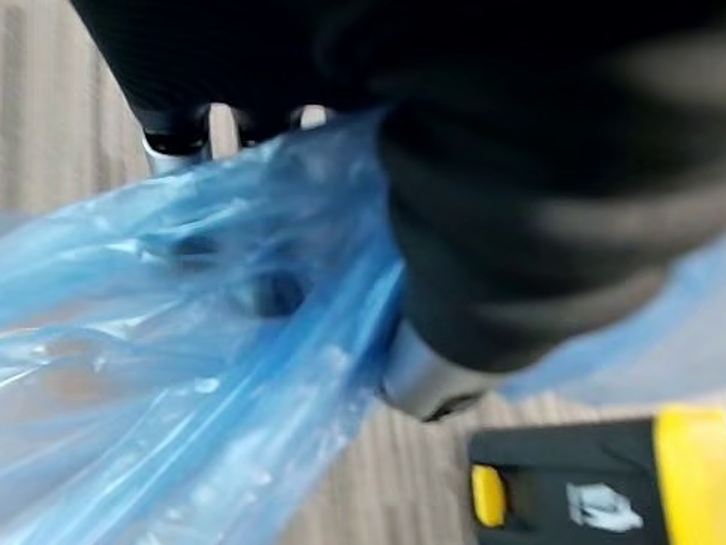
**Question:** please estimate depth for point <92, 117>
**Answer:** 0.639 m from the camera.

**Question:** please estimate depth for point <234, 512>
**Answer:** 0.113 m from the camera.

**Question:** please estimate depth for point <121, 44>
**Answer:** 0.078 m from the camera.

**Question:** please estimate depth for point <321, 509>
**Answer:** 0.716 m from the camera.

